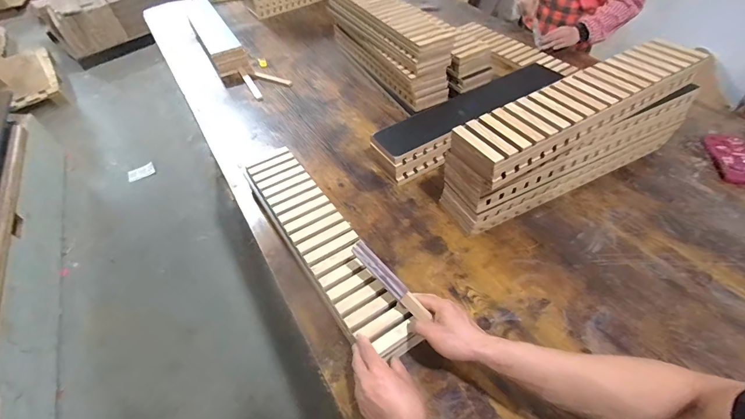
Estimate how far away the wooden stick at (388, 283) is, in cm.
58.9
